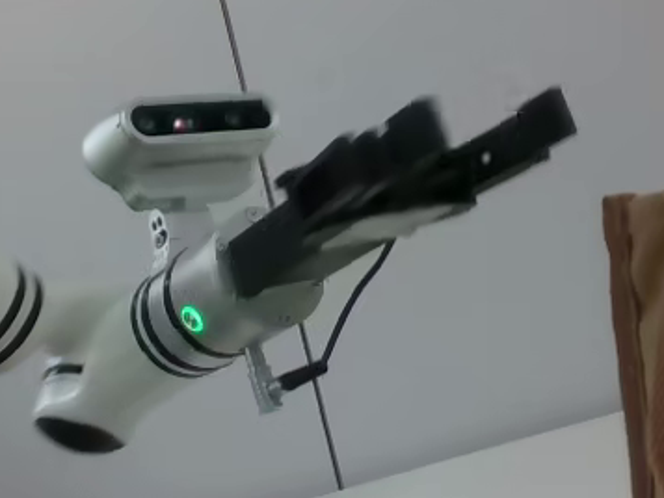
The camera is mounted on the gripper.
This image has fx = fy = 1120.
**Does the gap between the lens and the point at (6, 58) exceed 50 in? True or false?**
false

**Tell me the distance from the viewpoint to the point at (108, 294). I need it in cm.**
The camera is separated from the point at (108, 294) by 58.4 cm.

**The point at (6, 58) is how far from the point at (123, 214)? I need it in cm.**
Measured in 3D, the distance from the point at (123, 214) to the point at (6, 58) is 14.4 cm.

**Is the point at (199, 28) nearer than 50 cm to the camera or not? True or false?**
false

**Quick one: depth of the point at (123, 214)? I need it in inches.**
The point at (123, 214) is at a depth of 33.9 in.

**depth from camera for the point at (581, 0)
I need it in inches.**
Looking through the camera, the point at (581, 0) is about 36.1 in away.

